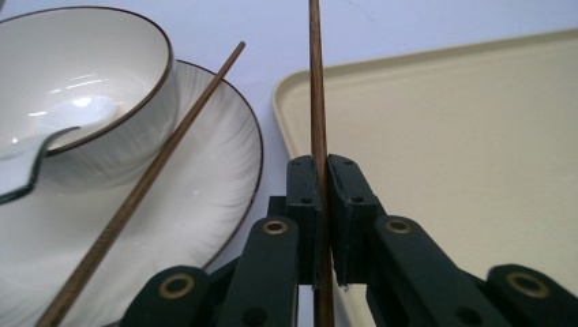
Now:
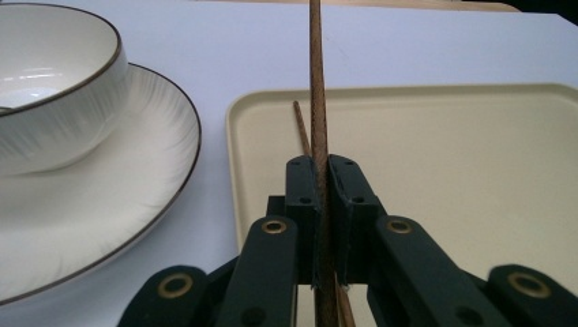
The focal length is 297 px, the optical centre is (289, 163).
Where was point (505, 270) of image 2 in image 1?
on the gripper
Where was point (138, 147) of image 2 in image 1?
[193, 146]
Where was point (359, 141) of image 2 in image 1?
[408, 109]
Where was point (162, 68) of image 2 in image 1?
[190, 57]
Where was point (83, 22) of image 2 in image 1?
[119, 21]
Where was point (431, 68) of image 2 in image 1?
[464, 20]
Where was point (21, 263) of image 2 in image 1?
[119, 276]
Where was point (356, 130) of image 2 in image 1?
[402, 98]
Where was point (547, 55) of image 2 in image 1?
out of view
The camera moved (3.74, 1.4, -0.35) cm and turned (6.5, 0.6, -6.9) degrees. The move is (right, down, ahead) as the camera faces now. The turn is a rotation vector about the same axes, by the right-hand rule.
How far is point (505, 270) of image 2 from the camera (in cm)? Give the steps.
In image 1: it moves with the camera, so can't triangulate
Estimated depth: about 5.7 cm
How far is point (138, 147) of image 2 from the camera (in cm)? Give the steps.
In image 1: (193, 146)
Lens distortion: small
Corrected for the turn = (193, 146) rotated by (-6.5, -0.6, 6.9) degrees = (190, 168)
Shift in x = 190 - 138 = 52 px
Pixels from centre = 190 - 289 = -99 px
Depth = (focal length * move right - pixels from centre * move ahead) / shift = (297 * 3.74 - (-99) * (-0.35)) / 52 = (1110.78 - 34.65) / 52 = 1076.13 / 52 = 20.7 cm
